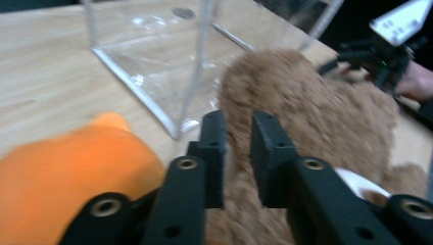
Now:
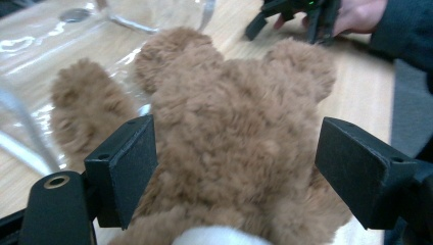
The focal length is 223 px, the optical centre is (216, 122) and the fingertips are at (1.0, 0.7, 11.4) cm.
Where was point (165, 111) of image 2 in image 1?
[296, 101]
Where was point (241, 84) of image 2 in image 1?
[355, 100]
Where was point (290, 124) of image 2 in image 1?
[381, 135]
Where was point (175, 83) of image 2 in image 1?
[301, 83]
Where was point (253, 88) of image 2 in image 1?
[362, 105]
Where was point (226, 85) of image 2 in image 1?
[343, 97]
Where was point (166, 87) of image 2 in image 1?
[294, 84]
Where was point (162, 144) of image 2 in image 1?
[289, 121]
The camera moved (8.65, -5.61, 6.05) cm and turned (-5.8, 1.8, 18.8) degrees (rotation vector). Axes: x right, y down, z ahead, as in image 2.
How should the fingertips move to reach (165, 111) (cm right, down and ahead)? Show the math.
In image 1: (296, 101)
Lens distortion: small
Corrected for the turn = (296, 101) rotated by (5.8, -1.8, -18.8) degrees = (275, 55)
Disparity in x = 275 - 165 = 110 px
Pixels from centre = 275 - 216 = 59 px
Depth = (focal length * move right - pixels from centre * move ahead) / disparity = (223 * 8.65 - 59 * 6.05) / 110 = (1928.95 - 356.95) / 110 = 1572 / 110 = 14.3 cm
Right of the camera = (x - centre x) * depth / focal length = (165 - 216) * 14.3 / 223 = -3.3 cm
Down from the camera = (y - centre y) * depth / focal length = (111 - 122) * 14.3 / 223 = -0.7 cm
Offset = (right, down, depth) - fingertips = (-3.3, -0.7, 14.3) - (1.0, 0.7, 11.4) = (-4.3, -1.4, 2.9) cm
If I closed now, would that point be between the fingertips? no
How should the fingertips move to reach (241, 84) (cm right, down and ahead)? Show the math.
In image 1: (355, 100)
Lens distortion: small
Corrected for the turn = (355, 100) rotated by (5.8, -1.8, -18.8) degrees = (331, 35)
Disparity in x = 331 - 241 = 90 px
Pixels from centre = 331 - 216 = 115 px
Depth = (focal length * move right - pixels from centre * move ahead) / disparity = (223 * 8.65 - 115 * 6.05) / 90 = (1928.95 - 695.75) / 90 = 1233.2 / 90 = 13.7 cm
Right of the camera = (x - centre x) * depth / focal length = (241 - 216) * 13.7 / 223 = 1.5 cm
Down from the camera = (y - centre y) * depth / focal length = (84 - 122) * 13.7 / 223 = -2.3 cm
Offset = (right, down, depth) - fingertips = (1.5, -2.3, 13.7) - (1.0, 0.7, 11.4) = (0.5, -3.0, 2.3) cm
If I closed now, would that point be between the fingertips? no
